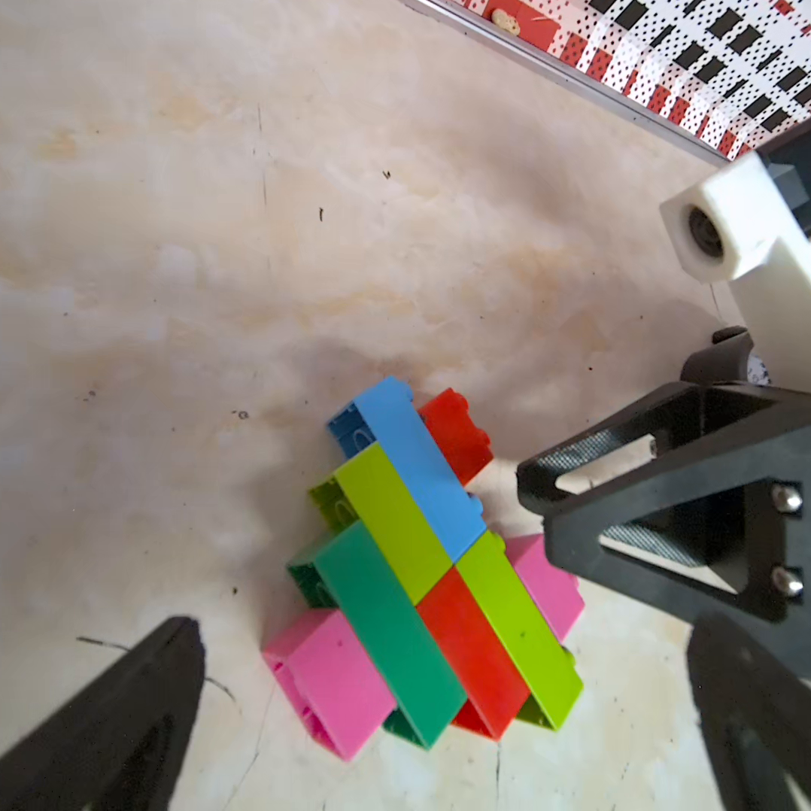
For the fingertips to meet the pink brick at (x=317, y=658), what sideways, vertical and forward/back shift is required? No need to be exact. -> The hand-frame displacement from the fingertips to the pink brick at (x=317, y=658) is 1 in left, 2 in down and 1 in forward.
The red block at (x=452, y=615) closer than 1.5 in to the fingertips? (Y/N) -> N.
